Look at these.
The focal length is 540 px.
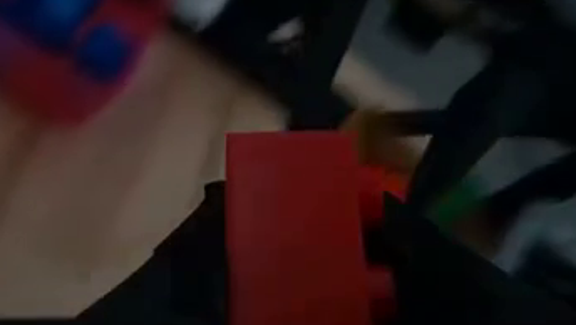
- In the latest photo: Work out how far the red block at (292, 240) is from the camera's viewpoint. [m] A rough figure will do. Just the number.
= 0.08
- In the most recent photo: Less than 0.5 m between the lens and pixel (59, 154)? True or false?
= True
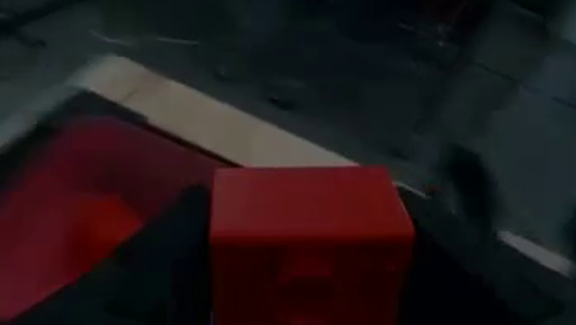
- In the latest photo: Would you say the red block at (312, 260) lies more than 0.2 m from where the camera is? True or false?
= False
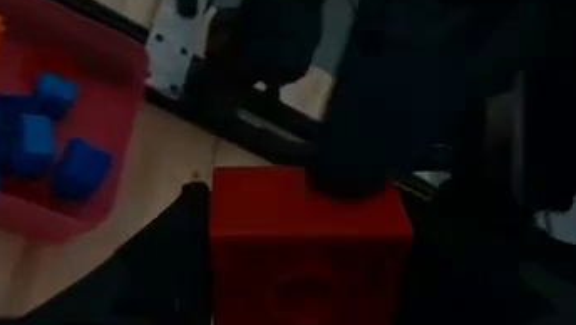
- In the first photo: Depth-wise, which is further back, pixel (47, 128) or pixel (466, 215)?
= pixel (466, 215)
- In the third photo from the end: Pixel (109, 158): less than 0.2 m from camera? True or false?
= False
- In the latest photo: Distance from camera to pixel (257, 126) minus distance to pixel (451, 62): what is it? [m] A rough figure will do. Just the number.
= 0.49
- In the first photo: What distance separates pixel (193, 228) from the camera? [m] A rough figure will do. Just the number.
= 0.08
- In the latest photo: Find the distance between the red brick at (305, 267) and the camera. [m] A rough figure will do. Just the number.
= 0.09
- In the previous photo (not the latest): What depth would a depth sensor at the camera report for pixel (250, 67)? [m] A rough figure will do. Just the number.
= 2.64
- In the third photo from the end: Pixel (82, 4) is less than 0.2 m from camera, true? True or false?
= False
